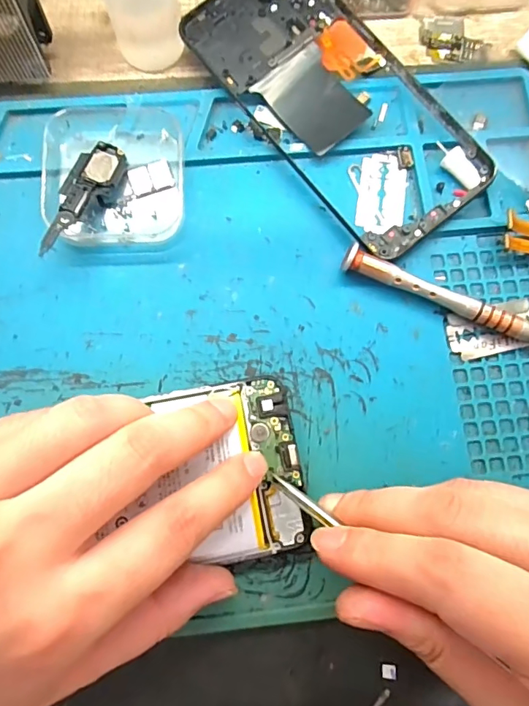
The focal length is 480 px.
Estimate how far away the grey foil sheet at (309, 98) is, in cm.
23.7
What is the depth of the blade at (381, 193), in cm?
23.3
